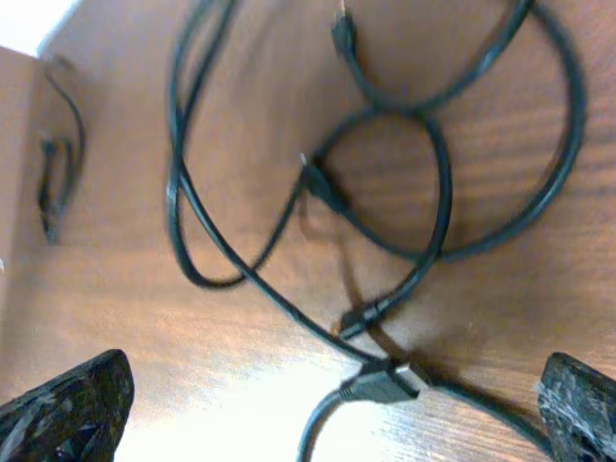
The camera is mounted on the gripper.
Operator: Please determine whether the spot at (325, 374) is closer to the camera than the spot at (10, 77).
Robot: Yes.
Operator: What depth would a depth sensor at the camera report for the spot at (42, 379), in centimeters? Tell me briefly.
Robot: 59.3 centimeters or so.
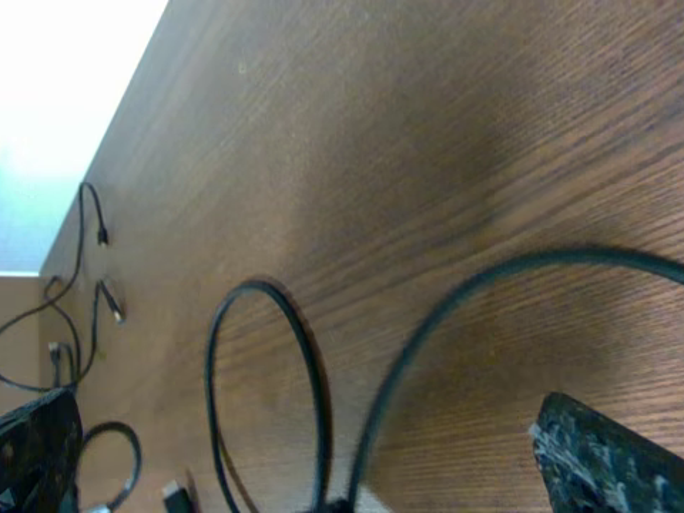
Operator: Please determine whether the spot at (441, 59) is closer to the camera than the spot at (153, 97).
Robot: Yes.
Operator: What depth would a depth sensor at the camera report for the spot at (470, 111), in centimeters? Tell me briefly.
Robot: 21.0 centimeters or so.
